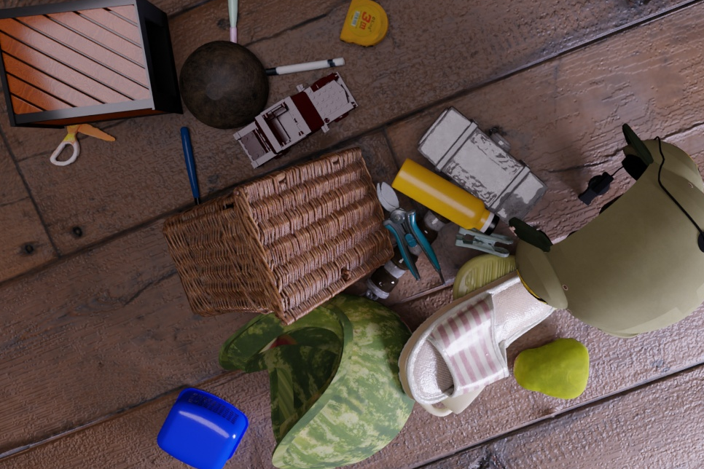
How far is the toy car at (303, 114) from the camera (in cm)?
92.2
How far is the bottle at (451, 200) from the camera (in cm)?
86.9
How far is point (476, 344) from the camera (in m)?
0.833
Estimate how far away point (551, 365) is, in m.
0.952
